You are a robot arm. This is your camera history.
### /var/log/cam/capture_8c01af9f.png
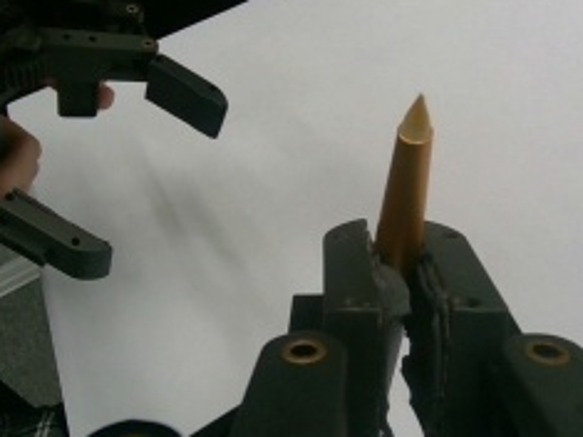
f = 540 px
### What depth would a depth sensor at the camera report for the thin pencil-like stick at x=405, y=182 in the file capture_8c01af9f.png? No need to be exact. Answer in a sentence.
Seen from the camera, the thin pencil-like stick at x=405, y=182 in the file capture_8c01af9f.png lies at a depth of 87mm.

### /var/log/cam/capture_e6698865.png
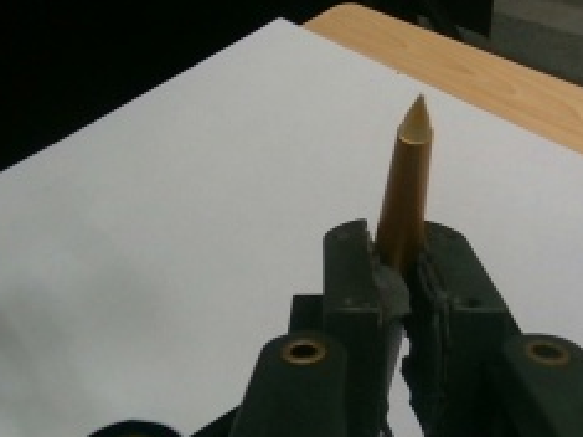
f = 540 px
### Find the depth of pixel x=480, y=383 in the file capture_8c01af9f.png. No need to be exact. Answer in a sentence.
Pixel x=480, y=383 in the file capture_8c01af9f.png has a depth from the camera of 74mm.

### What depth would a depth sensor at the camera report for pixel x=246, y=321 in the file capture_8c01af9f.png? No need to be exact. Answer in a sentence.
Measured from the camera, pixel x=246, y=321 in the file capture_8c01af9f.png is 282mm away.

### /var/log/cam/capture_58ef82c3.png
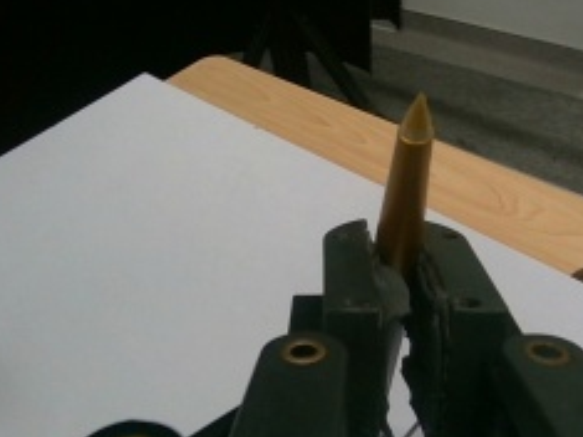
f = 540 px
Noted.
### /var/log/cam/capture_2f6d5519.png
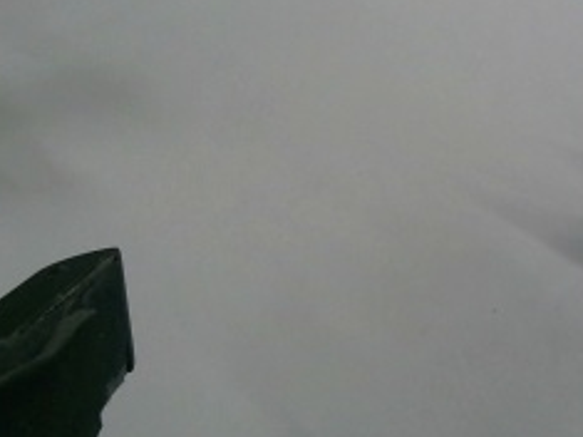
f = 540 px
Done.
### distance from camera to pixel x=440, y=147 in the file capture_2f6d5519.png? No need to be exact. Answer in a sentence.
The z-distance from the camera to pixel x=440, y=147 in the file capture_2f6d5519.png is 295mm.

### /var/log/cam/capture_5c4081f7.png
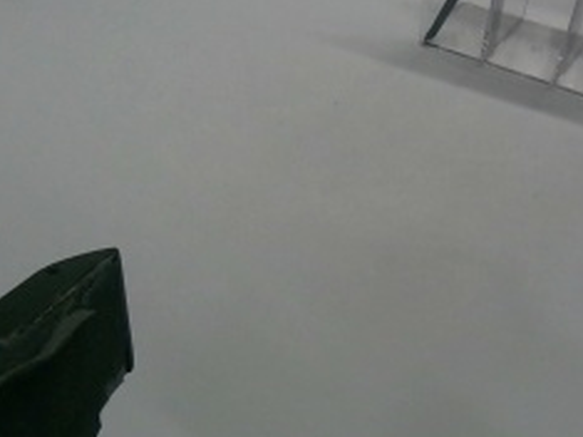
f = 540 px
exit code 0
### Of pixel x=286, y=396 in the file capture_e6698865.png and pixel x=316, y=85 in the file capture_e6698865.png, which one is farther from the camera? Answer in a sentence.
Looking at pixel x=316, y=85 in the file capture_e6698865.png and pixel x=286, y=396 in the file capture_e6698865.png, the one further back is pixel x=316, y=85 in the file capture_e6698865.png.

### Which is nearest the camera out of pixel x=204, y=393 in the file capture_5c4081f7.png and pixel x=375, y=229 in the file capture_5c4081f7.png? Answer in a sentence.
Pixel x=204, y=393 in the file capture_5c4081f7.png and pixel x=375, y=229 in the file capture_5c4081f7.png differ in depth, and the closer of them is pixel x=204, y=393 in the file capture_5c4081f7.png.

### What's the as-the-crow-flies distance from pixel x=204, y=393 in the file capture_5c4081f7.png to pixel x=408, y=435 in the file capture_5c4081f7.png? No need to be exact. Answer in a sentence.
Measured in 3D, the distance from pixel x=204, y=393 in the file capture_5c4081f7.png to pixel x=408, y=435 in the file capture_5c4081f7.png is 73mm.

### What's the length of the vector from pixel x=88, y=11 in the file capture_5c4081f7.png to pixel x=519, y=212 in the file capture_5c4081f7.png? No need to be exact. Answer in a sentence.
From pixel x=88, y=11 in the file capture_5c4081f7.png to pixel x=519, y=212 in the file capture_5c4081f7.png it is 317mm.

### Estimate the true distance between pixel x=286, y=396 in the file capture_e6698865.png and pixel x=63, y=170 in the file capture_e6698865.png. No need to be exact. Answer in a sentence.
Pixel x=286, y=396 in the file capture_e6698865.png and pixel x=63, y=170 in the file capture_e6698865.png are 517mm apart.

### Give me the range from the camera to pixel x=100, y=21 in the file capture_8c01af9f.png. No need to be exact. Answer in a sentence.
Pixel x=100, y=21 in the file capture_8c01af9f.png sits 262mm from the camera.

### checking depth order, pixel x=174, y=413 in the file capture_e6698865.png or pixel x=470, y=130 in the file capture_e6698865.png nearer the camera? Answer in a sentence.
Depth-wise, of pixel x=174, y=413 in the file capture_e6698865.png and pixel x=470, y=130 in the file capture_e6698865.png, the nearer is pixel x=174, y=413 in the file capture_e6698865.png.

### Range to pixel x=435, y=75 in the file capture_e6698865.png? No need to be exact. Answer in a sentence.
Pixel x=435, y=75 in the file capture_e6698865.png lies at roughly 536mm from the camera.

